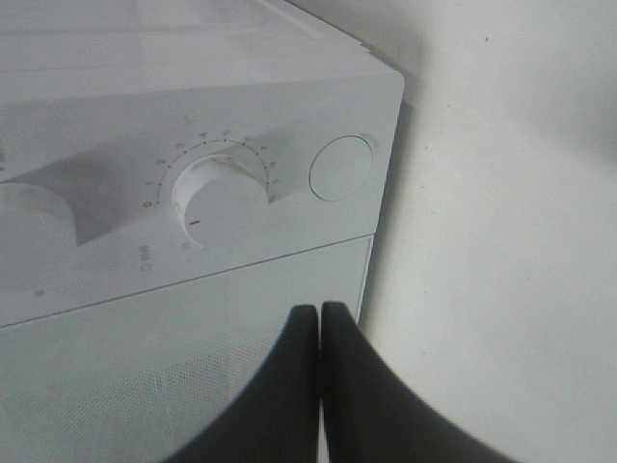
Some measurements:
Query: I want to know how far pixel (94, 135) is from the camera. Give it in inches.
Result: 6.9 in
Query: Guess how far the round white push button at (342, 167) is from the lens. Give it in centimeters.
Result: 22.9 cm
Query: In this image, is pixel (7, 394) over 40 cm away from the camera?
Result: Nope
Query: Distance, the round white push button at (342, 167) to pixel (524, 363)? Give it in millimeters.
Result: 112 mm
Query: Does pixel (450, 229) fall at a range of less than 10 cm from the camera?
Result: Nope
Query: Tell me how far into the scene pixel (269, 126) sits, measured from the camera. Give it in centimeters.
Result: 20.3 cm
